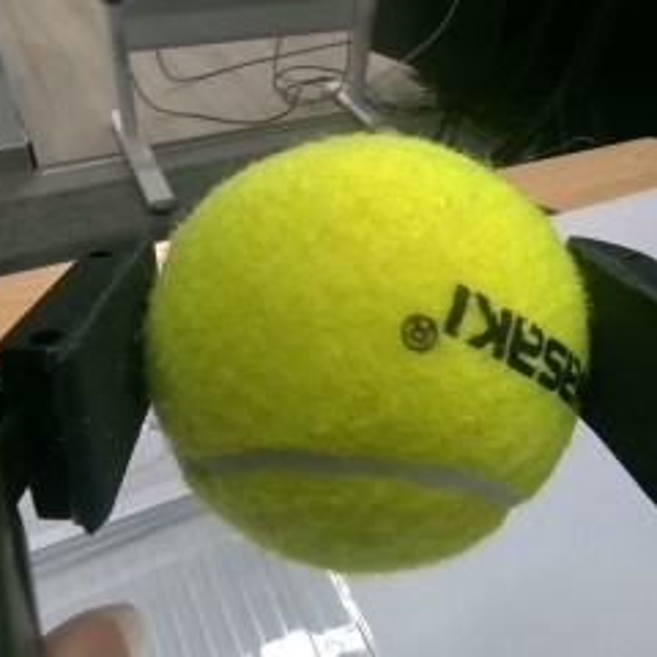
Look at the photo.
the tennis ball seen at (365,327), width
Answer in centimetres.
6.9 cm
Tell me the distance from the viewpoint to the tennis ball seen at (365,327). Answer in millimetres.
77 mm
